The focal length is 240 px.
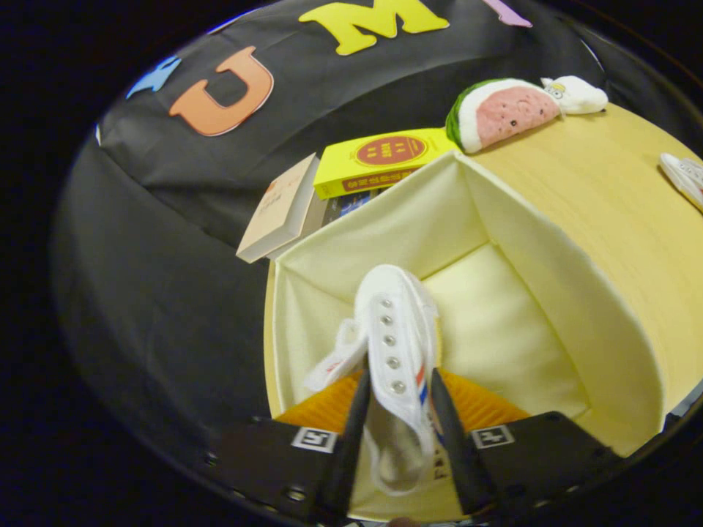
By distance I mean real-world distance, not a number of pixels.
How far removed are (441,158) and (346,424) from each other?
7.86 inches

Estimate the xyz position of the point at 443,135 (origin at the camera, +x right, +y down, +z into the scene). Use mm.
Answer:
(168, -302, 385)

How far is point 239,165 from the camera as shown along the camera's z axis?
0.62 metres

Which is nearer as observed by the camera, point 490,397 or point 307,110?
point 490,397

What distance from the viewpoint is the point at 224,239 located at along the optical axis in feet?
2.71

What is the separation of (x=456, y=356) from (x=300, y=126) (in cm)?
70.5

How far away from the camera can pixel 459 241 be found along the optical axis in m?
0.23

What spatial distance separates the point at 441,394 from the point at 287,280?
17.0 cm

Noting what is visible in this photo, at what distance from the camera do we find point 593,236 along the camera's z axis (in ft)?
0.55

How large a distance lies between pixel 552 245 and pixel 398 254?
0.490ft

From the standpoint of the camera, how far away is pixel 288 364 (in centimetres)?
16.2

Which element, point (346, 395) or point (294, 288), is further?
point (294, 288)

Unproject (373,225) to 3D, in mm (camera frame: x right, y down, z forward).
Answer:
(18, -38, 201)

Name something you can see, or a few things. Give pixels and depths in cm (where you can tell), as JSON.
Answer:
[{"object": "small white plush", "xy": [576, 95]}, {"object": "open cream fabric storage box", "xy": [551, 293]}, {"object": "plush watermelon-slice toy", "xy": [504, 113], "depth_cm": 27.3}, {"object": "white canvas sneaker", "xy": [398, 345]}, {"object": "beige book", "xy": [280, 213], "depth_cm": 42.0}, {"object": "smooth light wooden tabletop", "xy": [625, 213]}]

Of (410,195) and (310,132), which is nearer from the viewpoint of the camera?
(410,195)

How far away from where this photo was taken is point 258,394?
0.65 meters

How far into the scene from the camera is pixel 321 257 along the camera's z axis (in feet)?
0.73

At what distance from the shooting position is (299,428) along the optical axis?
0.07 metres
